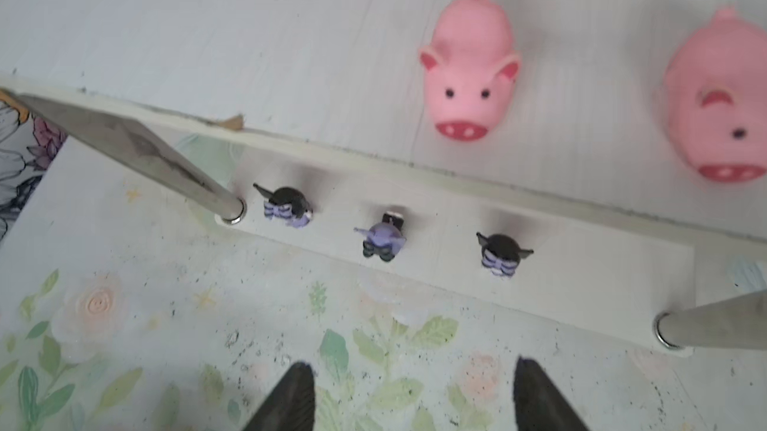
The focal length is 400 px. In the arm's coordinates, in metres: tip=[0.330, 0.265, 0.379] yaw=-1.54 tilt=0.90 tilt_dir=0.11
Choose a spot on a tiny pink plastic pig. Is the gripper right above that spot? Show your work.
Tiny pink plastic pig: pixel (736, 109)
Where the gripper would land: (444, 359)
Gap right in the picture ≈ 0.093 m
Gap up in the picture ≈ 0.064 m
Picture right, in the arm's axes = (cos(yaw), sin(yaw)) = (cos(-1.54), sin(-1.54)) = (0.031, -1.000)
Picture up, in the arm's axes = (-sin(yaw), cos(yaw)) = (1.000, 0.031)
Move = gap right × picture right + gap up × picture up = 0.093 × (0.031, -1.000) + 0.064 × (1.000, 0.031) = (0.067, -0.091) m
Target = tip + move = (0.330, 0.265) + (0.067, -0.091) = (0.397, 0.174) m
Distance to move = √(0.067² + (-0.091)²) = 0.113 m
Lined up (within 0.02 m)? 0.113 ≥ 0.02, so no
